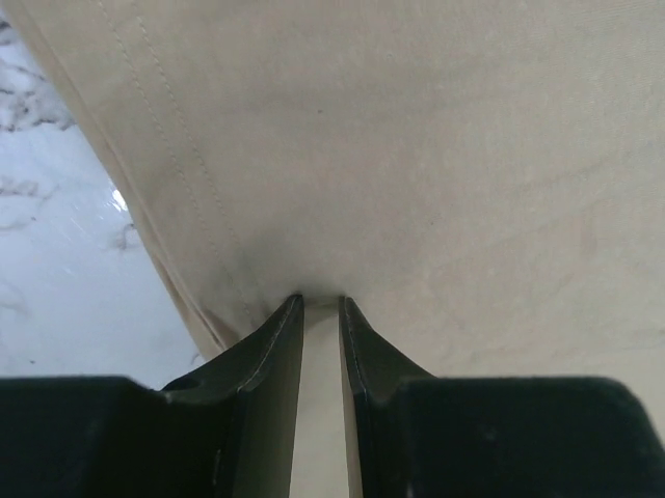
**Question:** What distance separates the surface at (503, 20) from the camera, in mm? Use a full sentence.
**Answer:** The estimated depth of the surface at (503, 20) from the camera is 118 mm.

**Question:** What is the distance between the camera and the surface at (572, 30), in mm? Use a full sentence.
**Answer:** The distance from the camera to the surface at (572, 30) is 121 mm.

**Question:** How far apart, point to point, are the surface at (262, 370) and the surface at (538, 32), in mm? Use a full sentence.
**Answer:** The actual distance between the surface at (262, 370) and the surface at (538, 32) is close to 123 mm.

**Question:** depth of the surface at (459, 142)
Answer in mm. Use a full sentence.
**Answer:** The z-distance from the camera to the surface at (459, 142) is 134 mm.

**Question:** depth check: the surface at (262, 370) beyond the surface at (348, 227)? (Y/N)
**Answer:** N

